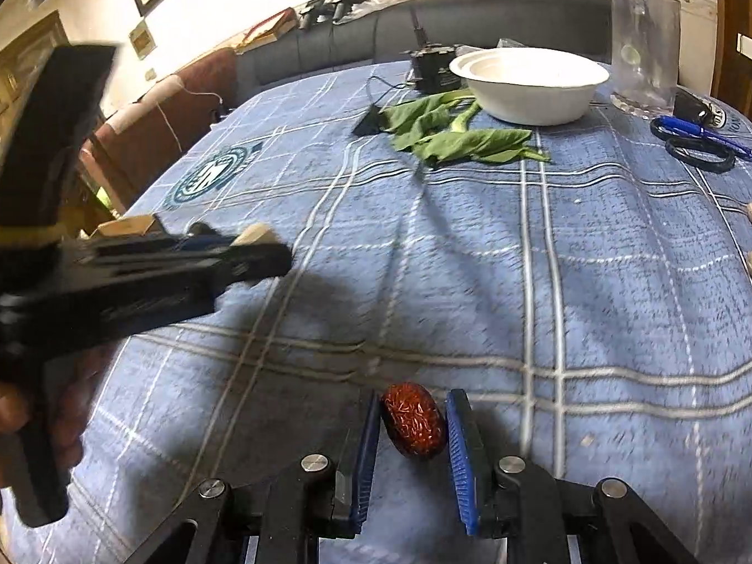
| the wrinkled red date near 413,420 grasp width | 2 cm |
| the blue tablecloth near 522,285 or the wrinkled red date near 413,420 farther away | the blue tablecloth |
| point-to-point distance the wrinkled red date near 413,420–the blue tablecloth near 522,285 | 9 cm |
